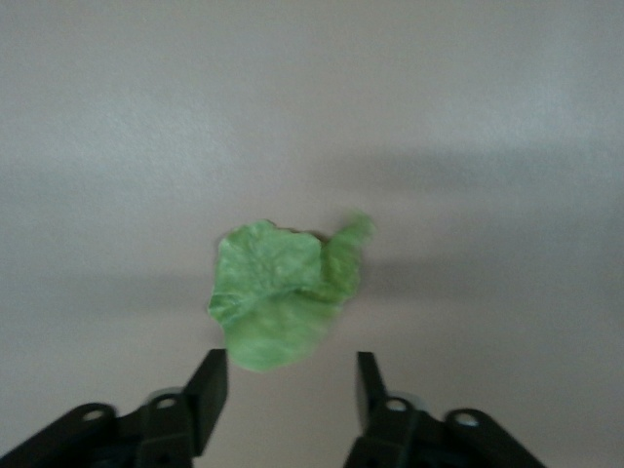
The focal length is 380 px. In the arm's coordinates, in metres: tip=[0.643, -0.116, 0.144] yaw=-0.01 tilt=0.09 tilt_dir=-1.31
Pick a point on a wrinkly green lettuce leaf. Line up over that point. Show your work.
Wrinkly green lettuce leaf: at (283, 293)
Where the gripper would land: (297, 288)
Error right in the image ≈ -0.011 m
Error up in the image ≈ -0.005 m
Image right, in the arm's axes = (cos(yaw), sin(yaw)) = (cos(-0.01), sin(-0.01)) = (1.000, -0.010)
Image up, in the arm's axes = (-sin(yaw), cos(yaw)) = (0.010, 1.000)
Move = error right × image right + error up × image up = -0.011 × (1.000, -0.010) + (-0.005) × (0.010, 1.000) = (-0.011, -0.005) m
Target = tip + move = (0.643, -0.116) + (-0.011, -0.005) = (0.632, -0.121) m
Length of the move = √((-0.011)² + (-0.005)²) = 0.012 m
Lined up already (within 0.02 m)? 0.012 < 0.02, so yes
